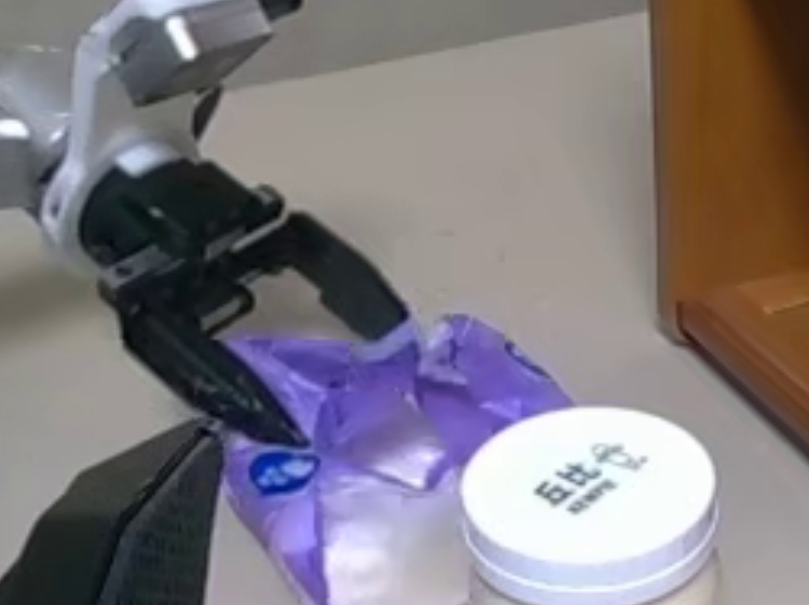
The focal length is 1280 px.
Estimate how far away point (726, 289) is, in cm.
44.6
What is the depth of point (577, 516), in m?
0.250
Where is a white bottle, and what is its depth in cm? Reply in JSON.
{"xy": [587, 503], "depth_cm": 25.2}
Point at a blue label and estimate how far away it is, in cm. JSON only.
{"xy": [279, 470], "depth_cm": 38.3}
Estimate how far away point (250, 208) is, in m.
0.432
